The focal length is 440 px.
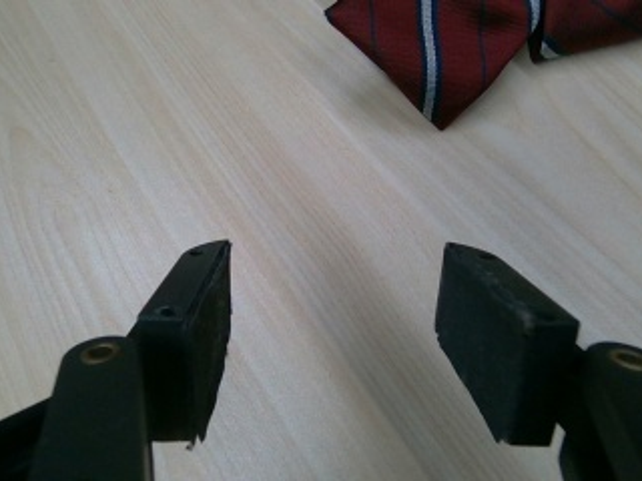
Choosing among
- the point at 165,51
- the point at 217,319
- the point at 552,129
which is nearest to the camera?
the point at 217,319

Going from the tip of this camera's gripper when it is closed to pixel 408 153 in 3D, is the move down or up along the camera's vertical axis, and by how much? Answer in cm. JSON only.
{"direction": "up", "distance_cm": 4.0}

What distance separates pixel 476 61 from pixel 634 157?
0.064 meters

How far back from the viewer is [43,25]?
0.692ft

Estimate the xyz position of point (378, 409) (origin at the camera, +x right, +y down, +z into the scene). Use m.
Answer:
(0.019, 0.056, 0.146)

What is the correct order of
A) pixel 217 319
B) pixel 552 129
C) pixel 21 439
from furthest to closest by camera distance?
pixel 552 129 > pixel 217 319 > pixel 21 439

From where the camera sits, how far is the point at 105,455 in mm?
47

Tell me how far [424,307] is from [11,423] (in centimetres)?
12.3

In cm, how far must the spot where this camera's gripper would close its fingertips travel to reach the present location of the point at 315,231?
5.3

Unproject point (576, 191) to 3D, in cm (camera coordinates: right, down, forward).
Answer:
(8.9, -1.7, 15.8)

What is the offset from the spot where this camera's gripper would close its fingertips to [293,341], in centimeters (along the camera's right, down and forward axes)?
(-1.1, 3.0, 4.3)

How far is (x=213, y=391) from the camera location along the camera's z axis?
0.276 ft

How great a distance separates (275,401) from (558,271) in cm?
10.6

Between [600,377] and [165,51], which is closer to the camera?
[600,377]

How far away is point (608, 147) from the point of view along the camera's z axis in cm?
16.0

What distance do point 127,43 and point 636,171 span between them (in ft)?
0.712

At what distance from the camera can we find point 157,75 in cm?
19.3

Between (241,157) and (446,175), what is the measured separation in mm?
80

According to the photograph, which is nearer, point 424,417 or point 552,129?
point 424,417

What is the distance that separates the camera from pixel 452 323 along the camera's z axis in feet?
0.315

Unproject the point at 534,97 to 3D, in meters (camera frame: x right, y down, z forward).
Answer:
(0.080, -0.054, 0.168)

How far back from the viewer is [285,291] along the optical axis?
161mm

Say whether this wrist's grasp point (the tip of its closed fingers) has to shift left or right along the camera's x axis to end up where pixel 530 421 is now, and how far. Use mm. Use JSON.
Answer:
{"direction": "right", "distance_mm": 34}

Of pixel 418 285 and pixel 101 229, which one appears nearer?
pixel 418 285

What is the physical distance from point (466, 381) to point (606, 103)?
5.15 inches

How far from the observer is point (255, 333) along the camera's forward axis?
15.8 cm

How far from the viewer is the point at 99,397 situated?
0.056 m
